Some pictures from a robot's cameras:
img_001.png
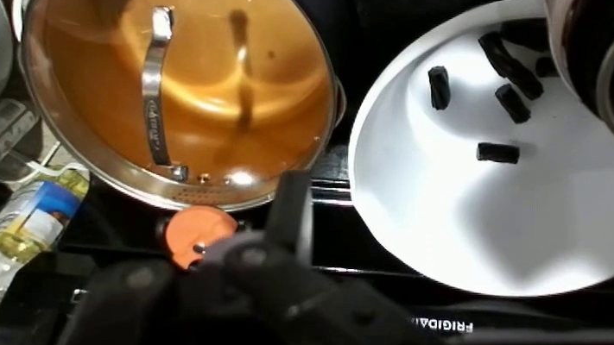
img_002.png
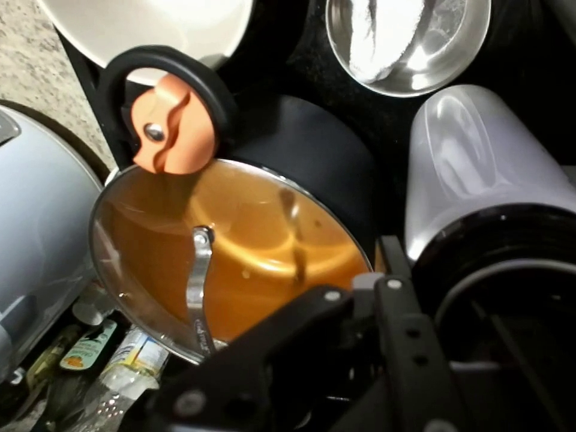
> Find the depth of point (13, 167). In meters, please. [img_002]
0.467
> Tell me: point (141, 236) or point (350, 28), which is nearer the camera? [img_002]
point (350, 28)
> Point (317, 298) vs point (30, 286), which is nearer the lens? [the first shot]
point (317, 298)
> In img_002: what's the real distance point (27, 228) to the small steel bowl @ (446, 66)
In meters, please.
0.418
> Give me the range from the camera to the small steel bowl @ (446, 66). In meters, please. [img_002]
0.318
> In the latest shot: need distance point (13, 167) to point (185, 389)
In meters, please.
0.461
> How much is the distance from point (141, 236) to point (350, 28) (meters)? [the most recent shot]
0.248
